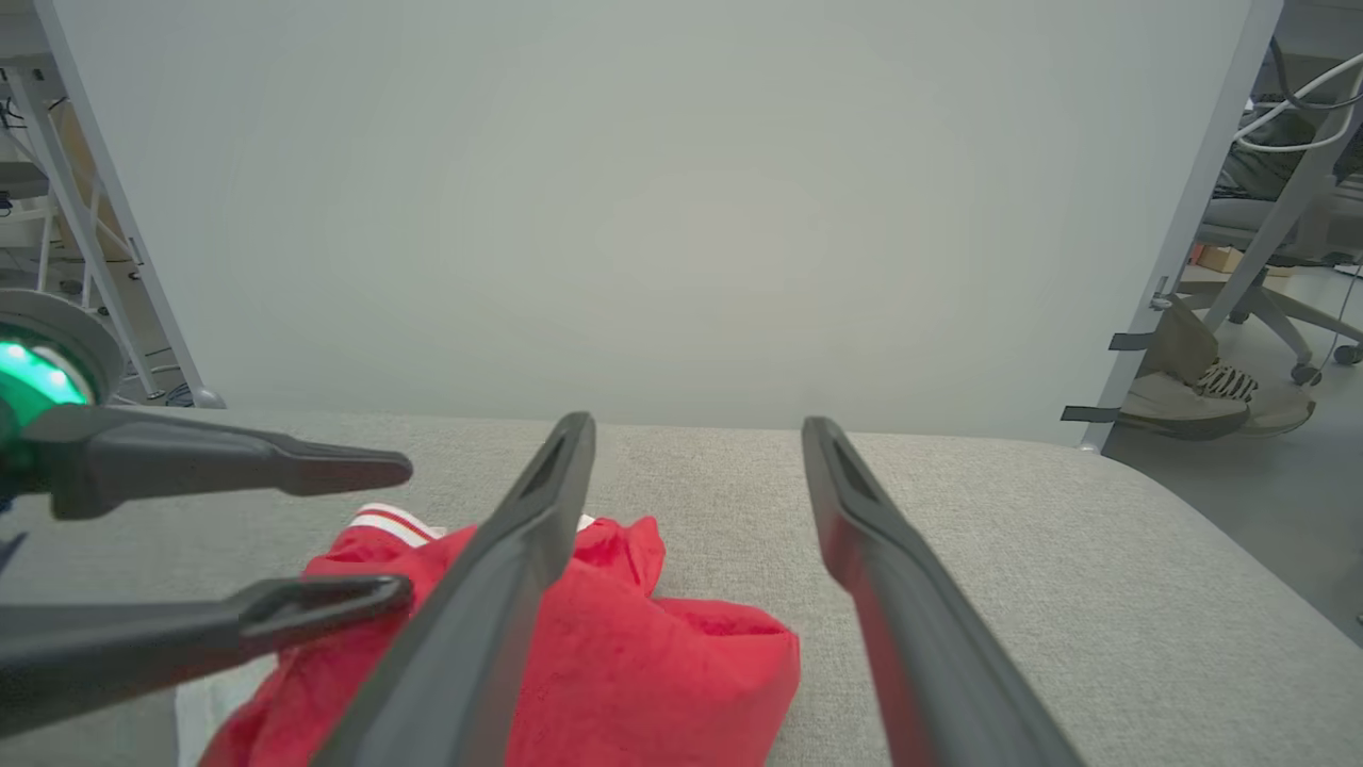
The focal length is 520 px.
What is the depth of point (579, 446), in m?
0.099
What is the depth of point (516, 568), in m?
0.076
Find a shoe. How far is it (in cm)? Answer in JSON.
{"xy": [1204, 388], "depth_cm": 92.5}
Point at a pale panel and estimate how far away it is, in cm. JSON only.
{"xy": [639, 214], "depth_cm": 55.2}
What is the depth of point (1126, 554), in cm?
29.5
